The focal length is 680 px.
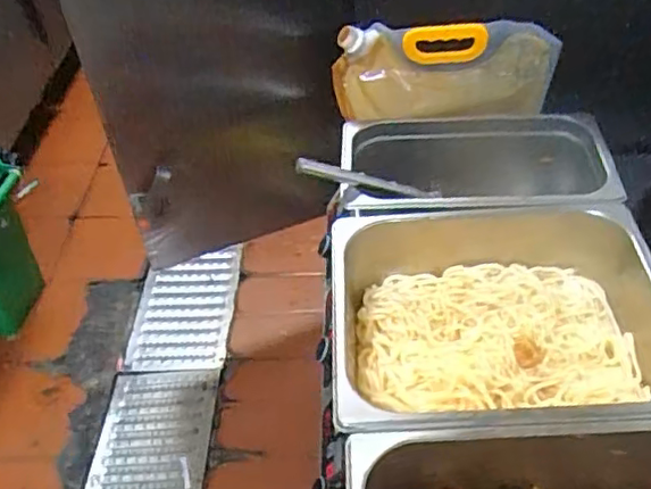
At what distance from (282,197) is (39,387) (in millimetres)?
849

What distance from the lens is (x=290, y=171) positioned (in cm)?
196.9

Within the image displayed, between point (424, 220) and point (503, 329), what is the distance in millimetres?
146

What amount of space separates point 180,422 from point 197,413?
0.050 m

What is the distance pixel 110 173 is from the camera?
2.605m

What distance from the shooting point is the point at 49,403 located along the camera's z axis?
1876 mm

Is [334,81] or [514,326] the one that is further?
[334,81]

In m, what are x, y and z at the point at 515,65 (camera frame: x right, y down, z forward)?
(0.241, -0.227, 0.860)

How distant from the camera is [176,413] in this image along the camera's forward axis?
73.54 inches

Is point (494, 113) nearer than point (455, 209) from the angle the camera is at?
No

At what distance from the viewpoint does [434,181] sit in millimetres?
922

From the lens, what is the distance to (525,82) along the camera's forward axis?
0.878m

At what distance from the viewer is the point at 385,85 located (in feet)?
2.997

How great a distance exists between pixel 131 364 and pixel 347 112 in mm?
1331

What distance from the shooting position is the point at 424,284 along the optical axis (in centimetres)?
78.4

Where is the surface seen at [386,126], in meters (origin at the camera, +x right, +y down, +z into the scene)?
(0.080, -0.153, 0.884)

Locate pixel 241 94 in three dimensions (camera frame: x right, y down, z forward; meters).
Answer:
(-0.243, -0.433, 1.988)

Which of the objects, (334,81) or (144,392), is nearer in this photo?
(334,81)

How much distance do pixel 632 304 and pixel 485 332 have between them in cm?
18.6

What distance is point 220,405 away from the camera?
1.867m

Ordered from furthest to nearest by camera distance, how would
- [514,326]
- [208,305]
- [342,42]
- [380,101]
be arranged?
1. [208,305]
2. [380,101]
3. [342,42]
4. [514,326]

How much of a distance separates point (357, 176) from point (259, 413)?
1145 millimetres

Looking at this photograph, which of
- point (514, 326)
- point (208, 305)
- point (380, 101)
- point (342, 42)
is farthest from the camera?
point (208, 305)
